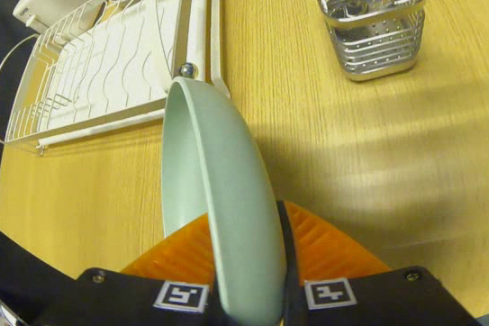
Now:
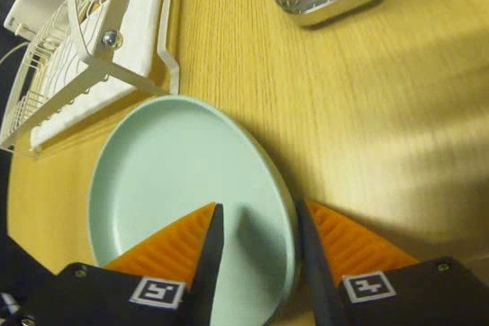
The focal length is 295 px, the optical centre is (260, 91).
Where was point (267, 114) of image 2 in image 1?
[319, 146]
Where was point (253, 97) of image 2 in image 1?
[307, 131]
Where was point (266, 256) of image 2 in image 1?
hidden
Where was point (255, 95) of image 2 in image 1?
[308, 130]
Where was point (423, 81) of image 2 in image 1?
[437, 135]
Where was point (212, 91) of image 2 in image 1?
[267, 122]
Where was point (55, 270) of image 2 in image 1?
[70, 273]
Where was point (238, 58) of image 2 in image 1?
[290, 95]
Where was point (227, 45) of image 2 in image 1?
[278, 81]
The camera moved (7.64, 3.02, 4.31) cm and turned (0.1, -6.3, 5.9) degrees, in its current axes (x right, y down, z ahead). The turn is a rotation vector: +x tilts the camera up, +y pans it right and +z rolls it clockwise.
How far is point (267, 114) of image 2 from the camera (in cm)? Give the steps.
Same point in image 1: (319, 146)
Lens distortion: too large to triangulate
Depth ≈ 19.0 cm
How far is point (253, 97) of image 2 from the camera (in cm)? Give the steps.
Same point in image 1: (307, 131)
Lens distortion: too large to triangulate
Depth ≈ 20.3 cm
